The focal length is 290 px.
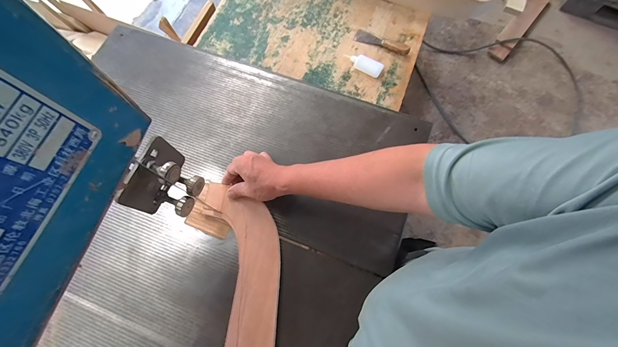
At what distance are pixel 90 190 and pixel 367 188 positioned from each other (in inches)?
11.76

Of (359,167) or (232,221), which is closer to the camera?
(359,167)

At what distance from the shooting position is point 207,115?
0.606 meters

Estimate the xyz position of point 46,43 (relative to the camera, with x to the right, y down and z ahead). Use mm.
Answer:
(-110, -54, 119)

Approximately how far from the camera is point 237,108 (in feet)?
2.004

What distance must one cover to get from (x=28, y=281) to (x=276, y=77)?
0.566m

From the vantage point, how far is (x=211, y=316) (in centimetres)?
47.5

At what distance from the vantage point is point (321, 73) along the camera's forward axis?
775 millimetres

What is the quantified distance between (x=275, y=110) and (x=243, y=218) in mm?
239

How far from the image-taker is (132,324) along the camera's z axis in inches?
18.52

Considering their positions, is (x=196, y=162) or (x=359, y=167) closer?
(x=359, y=167)

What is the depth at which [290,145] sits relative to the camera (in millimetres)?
579

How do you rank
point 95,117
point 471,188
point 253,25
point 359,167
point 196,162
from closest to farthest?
point 95,117, point 471,188, point 359,167, point 196,162, point 253,25

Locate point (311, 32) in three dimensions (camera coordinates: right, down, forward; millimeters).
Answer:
(8, -406, 823)

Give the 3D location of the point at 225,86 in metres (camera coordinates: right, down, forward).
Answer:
(-0.185, -0.192, 0.631)

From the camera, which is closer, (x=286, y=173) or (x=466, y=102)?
(x=286, y=173)

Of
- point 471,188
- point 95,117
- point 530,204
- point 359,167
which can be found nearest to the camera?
point 95,117

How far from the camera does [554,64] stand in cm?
181.3

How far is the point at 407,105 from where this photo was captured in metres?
1.625

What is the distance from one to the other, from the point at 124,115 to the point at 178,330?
43.1cm

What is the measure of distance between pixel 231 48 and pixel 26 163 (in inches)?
30.22

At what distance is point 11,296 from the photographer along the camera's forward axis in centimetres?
14.3

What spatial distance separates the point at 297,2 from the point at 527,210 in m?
0.858
